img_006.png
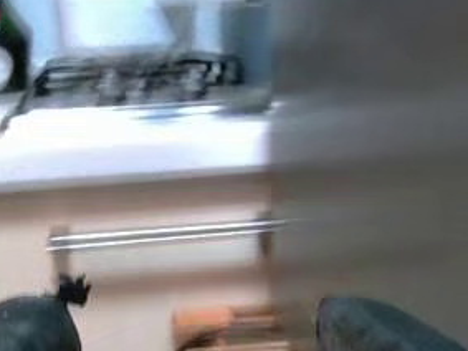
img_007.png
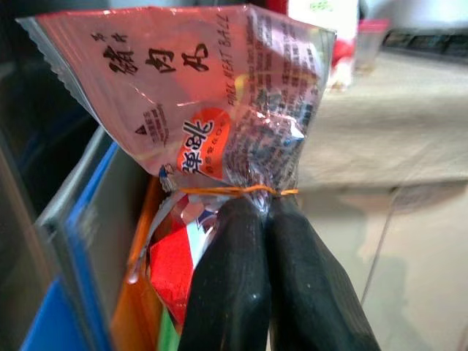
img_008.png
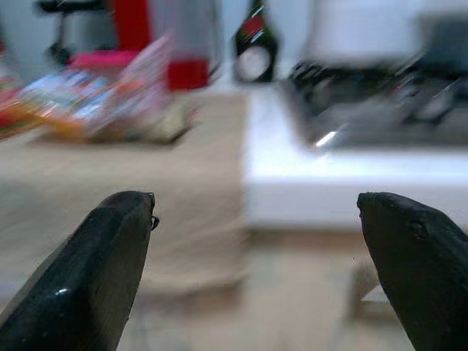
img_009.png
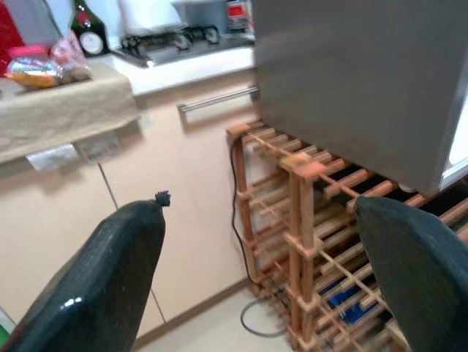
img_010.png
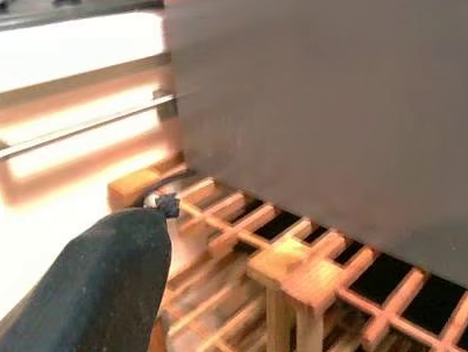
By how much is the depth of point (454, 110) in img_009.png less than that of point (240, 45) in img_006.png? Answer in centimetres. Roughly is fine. 56
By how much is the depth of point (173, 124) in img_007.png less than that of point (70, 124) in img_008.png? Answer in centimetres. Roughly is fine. 13
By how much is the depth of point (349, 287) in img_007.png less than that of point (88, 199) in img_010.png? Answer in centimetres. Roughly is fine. 49
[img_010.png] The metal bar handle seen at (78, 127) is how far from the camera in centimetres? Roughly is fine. 50
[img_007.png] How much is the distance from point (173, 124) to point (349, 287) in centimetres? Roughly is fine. 7
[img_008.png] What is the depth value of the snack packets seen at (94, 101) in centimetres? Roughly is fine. 22
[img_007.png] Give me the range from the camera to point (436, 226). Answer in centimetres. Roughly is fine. 48
